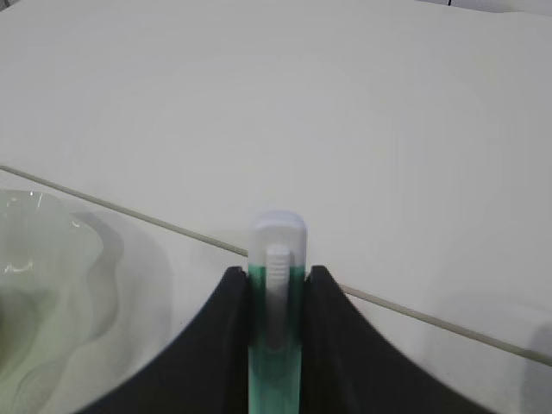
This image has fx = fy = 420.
Of point [221, 228] and the white slider seen at [276, 270], the one with the larger depth is point [221, 228].
Given point [74, 50] and point [499, 138], the farther one from the lens is point [74, 50].
The camera is separated from point [64, 79] by 58 cm.
The estimated depth of point [153, 154] from the camera is 48 cm.
Out of point [390, 334] and point [379, 250], the one further from the camera is point [379, 250].
